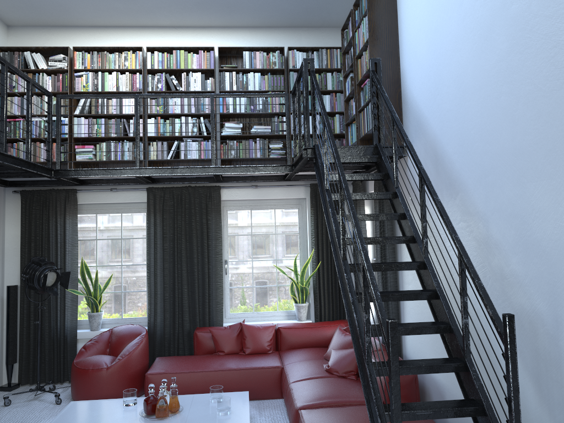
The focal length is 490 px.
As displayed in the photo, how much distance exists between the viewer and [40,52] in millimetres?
6208

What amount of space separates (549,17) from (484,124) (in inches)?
31.2

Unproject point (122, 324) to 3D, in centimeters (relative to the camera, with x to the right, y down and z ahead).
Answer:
(-205, 170, 626)

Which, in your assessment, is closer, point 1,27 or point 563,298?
point 563,298

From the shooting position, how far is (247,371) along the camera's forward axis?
5165mm

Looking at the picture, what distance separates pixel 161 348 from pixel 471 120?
4.64m

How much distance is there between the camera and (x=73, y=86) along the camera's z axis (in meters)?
6.06

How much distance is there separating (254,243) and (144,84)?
2.49 m

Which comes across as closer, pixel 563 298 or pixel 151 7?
pixel 563 298

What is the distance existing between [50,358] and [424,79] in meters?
5.33

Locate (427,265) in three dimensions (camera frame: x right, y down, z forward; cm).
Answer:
(97, 49, 325)

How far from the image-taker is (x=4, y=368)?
5987mm

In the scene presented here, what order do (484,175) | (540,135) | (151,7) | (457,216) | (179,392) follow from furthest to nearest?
(151,7) > (179,392) > (457,216) > (484,175) > (540,135)

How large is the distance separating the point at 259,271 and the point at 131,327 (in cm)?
173

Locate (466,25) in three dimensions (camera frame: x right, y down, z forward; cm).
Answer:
(123, -111, 326)

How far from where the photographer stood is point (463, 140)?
334cm

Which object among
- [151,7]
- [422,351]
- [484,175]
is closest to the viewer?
[484,175]

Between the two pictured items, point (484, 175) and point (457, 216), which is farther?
point (457, 216)

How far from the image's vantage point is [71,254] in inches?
238

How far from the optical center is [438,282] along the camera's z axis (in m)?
3.14

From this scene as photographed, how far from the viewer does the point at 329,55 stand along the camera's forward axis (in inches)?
250

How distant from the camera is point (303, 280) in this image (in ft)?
20.5

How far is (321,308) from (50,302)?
11.0ft
